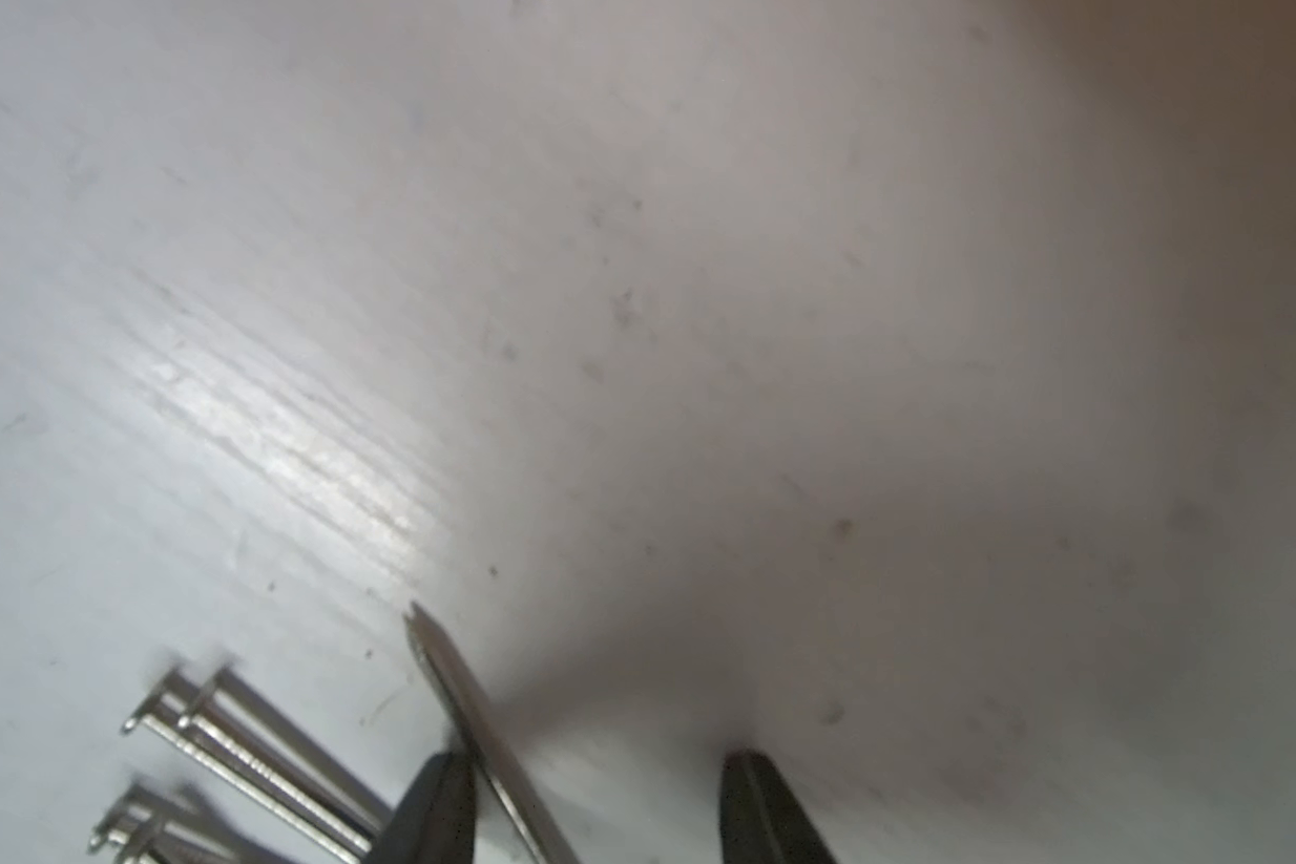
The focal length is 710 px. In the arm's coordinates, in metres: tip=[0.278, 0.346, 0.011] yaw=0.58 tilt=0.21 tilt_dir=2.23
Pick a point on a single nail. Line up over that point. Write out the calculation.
Single nail: at (532, 812)
Spot straight below the gripper: (597, 789)
Gap right in the picture: about -0.009 m
Gap up in the picture: about -0.003 m
Picture right, in the arm's axes = (cos(yaw), sin(yaw)) = (cos(0.58), sin(0.58)) = (0.836, 0.548)
Picture up, in the arm's axes = (-sin(yaw), cos(yaw)) = (-0.548, 0.836)
Move = gap right * picture right + gap up * picture up = -0.009 * (0.836, 0.548) + (-0.003) * (-0.548, 0.836) = (-0.006, -0.007) m
Goal = tip + move = (0.278, 0.346) + (-0.006, -0.007) = (0.272, 0.339) m
Length of the move = sqrt((-0.006)^2 + (-0.007)^2) = 0.009 m
Already lined up (within 0.02 m)? 0.009 < 0.02, so yes
